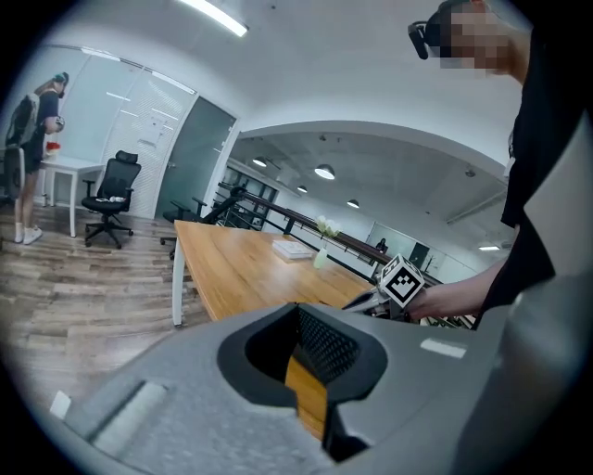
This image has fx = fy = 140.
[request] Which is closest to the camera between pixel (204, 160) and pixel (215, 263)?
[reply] pixel (215, 263)
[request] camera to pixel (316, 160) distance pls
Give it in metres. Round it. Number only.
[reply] 4.5
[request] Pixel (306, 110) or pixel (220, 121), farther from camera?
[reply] pixel (220, 121)
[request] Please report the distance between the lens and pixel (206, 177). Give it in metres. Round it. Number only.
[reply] 2.4
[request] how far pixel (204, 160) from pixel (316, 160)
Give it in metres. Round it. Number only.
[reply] 3.6
